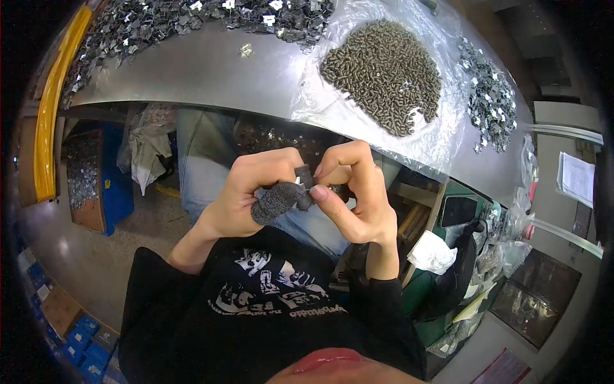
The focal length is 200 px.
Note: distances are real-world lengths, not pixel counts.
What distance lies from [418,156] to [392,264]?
8.03 inches

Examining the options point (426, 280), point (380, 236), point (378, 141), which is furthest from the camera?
point (426, 280)

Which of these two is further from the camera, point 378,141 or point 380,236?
point 378,141

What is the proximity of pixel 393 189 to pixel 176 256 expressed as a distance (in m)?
0.60

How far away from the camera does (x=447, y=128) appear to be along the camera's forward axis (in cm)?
31.6

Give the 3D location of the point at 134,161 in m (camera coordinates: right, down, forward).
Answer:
(-0.568, -0.114, 0.438)

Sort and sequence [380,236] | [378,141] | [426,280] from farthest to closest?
[426,280], [378,141], [380,236]

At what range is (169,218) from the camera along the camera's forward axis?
911mm

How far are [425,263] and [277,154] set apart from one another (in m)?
0.42

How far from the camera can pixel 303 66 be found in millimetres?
253

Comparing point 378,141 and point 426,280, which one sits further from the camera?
point 426,280

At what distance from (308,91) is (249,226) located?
210 millimetres

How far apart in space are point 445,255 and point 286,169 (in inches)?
17.10

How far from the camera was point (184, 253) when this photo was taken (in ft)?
0.83

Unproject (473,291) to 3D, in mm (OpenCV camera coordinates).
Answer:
(577, 334, 447)

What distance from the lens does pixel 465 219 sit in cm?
39.2

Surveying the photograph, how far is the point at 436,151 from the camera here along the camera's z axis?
1.067ft

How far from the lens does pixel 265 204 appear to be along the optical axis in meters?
0.16

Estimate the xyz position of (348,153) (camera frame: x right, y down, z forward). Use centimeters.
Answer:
(3.0, -3.4, 15.0)

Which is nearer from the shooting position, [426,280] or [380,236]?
[380,236]

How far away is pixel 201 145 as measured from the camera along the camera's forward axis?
39.0 cm

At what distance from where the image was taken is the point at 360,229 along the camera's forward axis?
0.19 meters

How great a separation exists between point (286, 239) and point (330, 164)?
316 millimetres
